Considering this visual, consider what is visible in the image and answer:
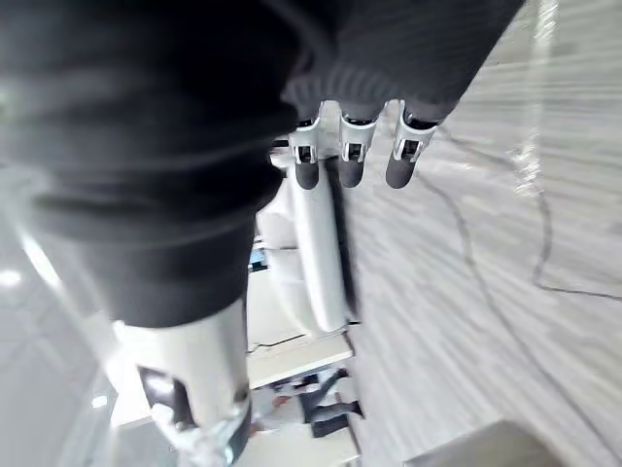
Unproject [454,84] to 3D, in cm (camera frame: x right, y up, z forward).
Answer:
(4.0, 4.2, 7.8)

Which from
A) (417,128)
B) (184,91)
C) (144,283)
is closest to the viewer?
(184,91)

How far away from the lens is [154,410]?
0.09 metres

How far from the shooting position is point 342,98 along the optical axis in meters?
0.08

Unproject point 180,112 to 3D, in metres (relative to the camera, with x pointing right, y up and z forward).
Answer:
(-0.020, 0.021, 0.048)

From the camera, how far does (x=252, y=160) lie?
0.204 feet

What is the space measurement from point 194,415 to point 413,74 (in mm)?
114

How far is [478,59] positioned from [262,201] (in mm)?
64

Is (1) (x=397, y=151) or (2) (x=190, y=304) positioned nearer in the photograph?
(2) (x=190, y=304)

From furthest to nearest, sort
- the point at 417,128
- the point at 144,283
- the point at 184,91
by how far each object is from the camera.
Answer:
the point at 417,128 > the point at 144,283 > the point at 184,91

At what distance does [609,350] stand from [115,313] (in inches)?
12.34

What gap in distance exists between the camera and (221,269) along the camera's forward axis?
0.239ft

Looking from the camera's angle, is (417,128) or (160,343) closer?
(160,343)

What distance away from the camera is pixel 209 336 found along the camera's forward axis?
0.08 m

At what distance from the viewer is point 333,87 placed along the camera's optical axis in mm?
74

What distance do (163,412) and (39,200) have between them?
69mm

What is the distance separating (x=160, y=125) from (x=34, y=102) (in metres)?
0.02

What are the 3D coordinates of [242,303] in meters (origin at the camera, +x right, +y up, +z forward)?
(-0.018, -0.017, 0.086)

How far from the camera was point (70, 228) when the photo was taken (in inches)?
2.17

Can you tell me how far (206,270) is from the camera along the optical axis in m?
0.07

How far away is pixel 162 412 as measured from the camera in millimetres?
89
